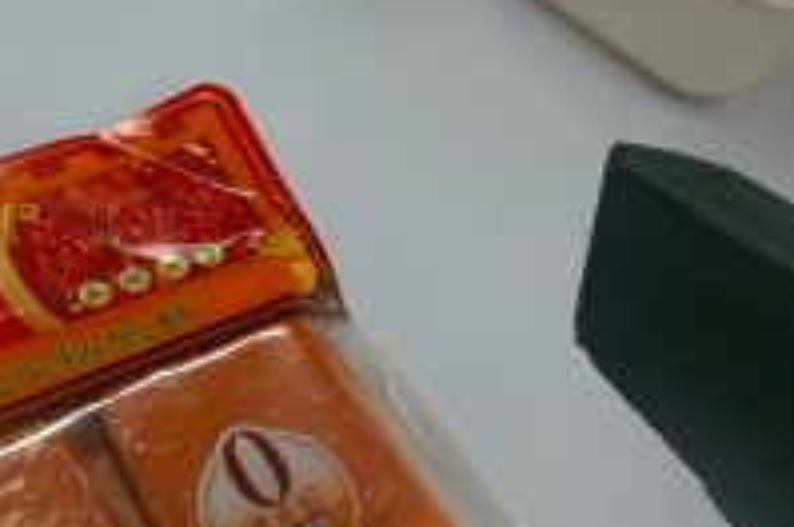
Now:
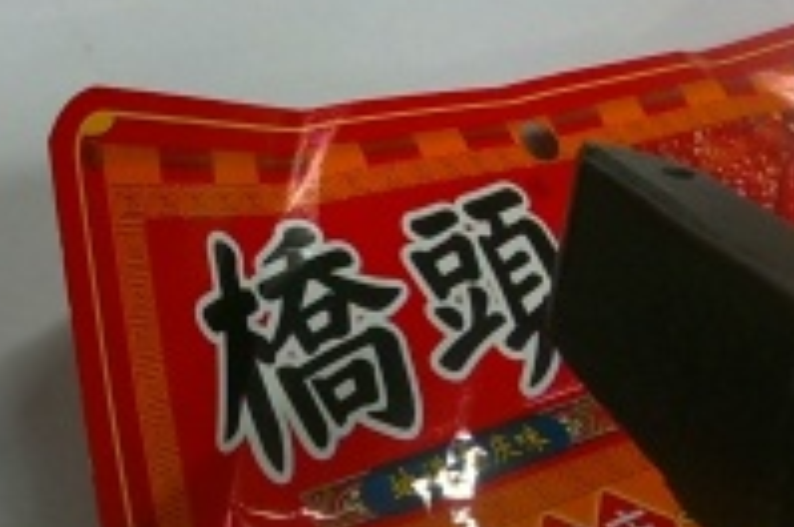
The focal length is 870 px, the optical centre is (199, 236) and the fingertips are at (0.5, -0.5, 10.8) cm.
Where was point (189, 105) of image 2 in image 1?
out of view
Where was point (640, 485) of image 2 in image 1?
out of view
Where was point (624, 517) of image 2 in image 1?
out of view
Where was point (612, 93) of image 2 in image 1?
[11, 171]
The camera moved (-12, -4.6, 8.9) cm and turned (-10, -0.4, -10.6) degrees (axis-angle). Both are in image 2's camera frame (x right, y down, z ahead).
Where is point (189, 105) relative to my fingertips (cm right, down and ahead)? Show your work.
Same point in image 1: out of view, so can't triangulate
Depth ≈ 11.5 cm
Right of the camera = (x - centre x) · depth / focal length = (189 - 199) · 11.5 / 870 = -0.1 cm
Down from the camera = (y - centre y) · depth / focal length = (105 - 236) · 11.5 / 870 = -1.7 cm
From the fingertips = (right, down, depth) - fingertips = (-0.1, -1.7, 11.5) - (0.5, -0.5, 10.8) = (-0.6, -1.2, 0.7) cm
Between the fingers? maybe
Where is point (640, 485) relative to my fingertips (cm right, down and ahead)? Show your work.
Same point in image 1: out of view, so can't triangulate
Depth ≈ 11.8 cm
Right of the camera = (x - centre x) · depth / focal length = (640 - 199) · 11.8 / 870 = 6.0 cm
Down from the camera = (y - centre y) · depth / focal length = (485 - 236) · 11.8 / 870 = 3.4 cm
From the fingertips = (right, down, depth) - fingertips = (6.0, 3.4, 11.8) - (0.5, -0.5, 10.8) = (5.5, 3.9, 1.0) cm
Between the fingers? no
